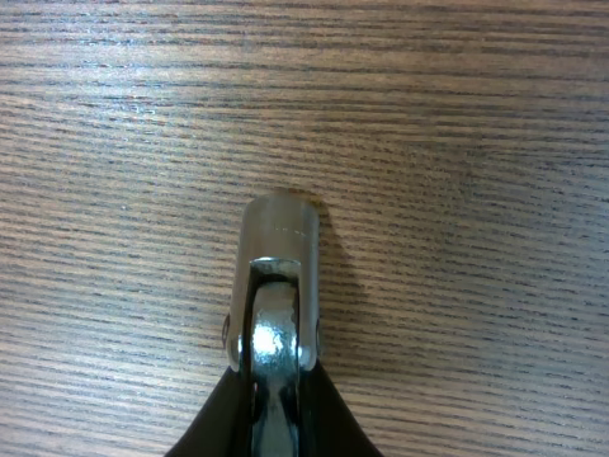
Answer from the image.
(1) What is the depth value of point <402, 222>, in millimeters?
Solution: 96 mm
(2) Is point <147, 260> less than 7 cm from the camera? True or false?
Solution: False
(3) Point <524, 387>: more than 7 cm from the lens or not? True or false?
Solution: True
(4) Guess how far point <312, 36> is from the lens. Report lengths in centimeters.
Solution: 8.7 cm
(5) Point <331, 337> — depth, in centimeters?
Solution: 10.2 cm
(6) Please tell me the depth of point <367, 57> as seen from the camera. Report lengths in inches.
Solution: 3.5 in
